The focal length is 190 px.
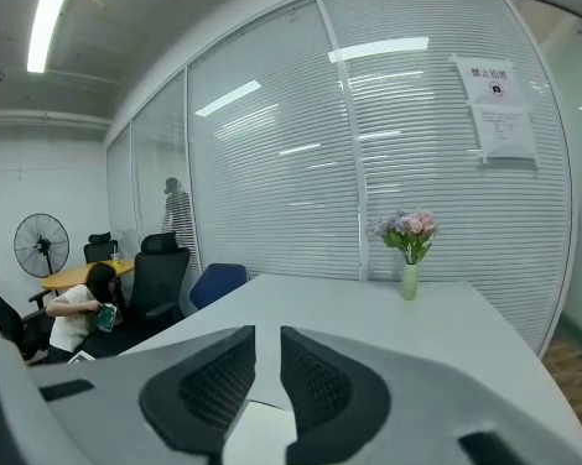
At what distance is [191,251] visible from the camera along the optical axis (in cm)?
127.2

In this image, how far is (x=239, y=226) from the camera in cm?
106.7

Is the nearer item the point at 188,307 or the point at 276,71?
the point at 276,71

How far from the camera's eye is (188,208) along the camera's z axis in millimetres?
1230

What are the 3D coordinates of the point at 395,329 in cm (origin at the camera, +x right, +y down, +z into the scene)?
(28.7, 25.8, 44.1)

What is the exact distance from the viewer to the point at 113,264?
53.75 inches

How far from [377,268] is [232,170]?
3.072 feet

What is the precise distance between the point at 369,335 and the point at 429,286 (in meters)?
0.415

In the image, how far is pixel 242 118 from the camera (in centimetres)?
95.7

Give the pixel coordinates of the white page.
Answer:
(258, 450)

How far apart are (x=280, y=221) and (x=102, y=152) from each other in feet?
10.948

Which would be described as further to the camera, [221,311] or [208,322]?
[221,311]

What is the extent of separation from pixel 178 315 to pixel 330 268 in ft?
3.236

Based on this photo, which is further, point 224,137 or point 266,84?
point 224,137

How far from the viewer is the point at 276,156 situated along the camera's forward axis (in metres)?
0.912

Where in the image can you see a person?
(76,306)

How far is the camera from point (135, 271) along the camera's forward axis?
1.087 metres

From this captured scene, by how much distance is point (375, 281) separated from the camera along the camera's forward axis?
0.792 meters

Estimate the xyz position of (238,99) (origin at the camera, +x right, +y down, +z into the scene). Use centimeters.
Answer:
(-29.8, -80.7, 94.9)
